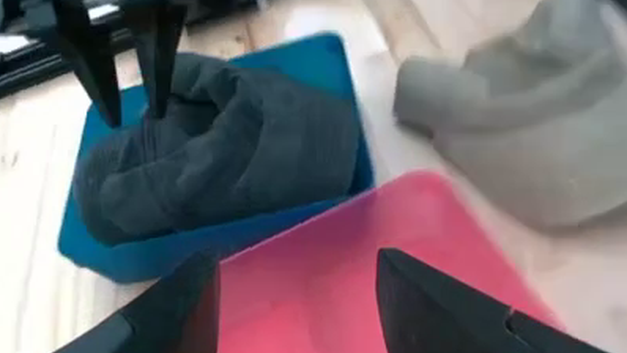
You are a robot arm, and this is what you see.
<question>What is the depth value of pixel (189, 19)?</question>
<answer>64.5 centimetres.</answer>
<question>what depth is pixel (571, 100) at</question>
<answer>39.3 centimetres.</answer>
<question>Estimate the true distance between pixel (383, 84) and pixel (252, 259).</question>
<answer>24.7 centimetres.</answer>
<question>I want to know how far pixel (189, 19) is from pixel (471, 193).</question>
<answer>42.0 centimetres.</answer>
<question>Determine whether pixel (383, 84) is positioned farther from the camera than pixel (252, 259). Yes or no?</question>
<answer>Yes.</answer>
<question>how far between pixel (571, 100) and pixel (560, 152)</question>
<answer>4.1 centimetres.</answer>
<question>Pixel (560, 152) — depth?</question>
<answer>38.4 centimetres.</answer>
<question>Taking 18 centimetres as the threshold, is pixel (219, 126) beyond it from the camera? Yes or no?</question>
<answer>Yes.</answer>
